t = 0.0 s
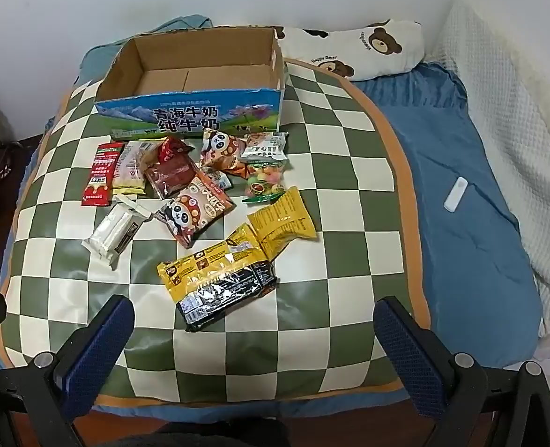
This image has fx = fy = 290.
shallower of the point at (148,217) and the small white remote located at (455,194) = point at (148,217)
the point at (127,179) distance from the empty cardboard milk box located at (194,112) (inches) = 7.1
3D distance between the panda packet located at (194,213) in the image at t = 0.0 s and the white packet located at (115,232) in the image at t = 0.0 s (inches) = 6.0
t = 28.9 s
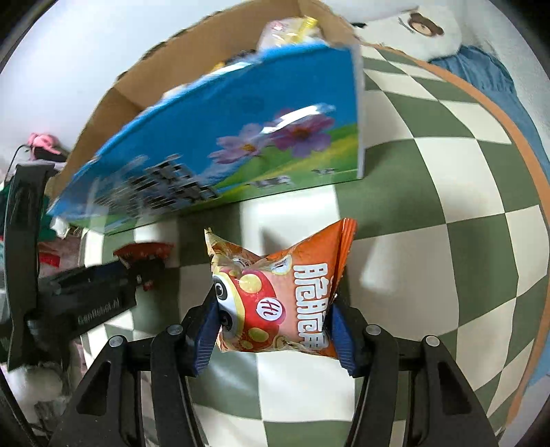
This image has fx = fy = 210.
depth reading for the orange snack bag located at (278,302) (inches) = 3.7
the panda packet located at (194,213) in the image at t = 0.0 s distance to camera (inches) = 19.9
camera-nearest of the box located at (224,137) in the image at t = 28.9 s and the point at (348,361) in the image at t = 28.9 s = point at (348,361) in the image at t = 28.9 s
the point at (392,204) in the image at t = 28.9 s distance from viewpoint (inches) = 5.5
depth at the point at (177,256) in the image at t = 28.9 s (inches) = 7.6
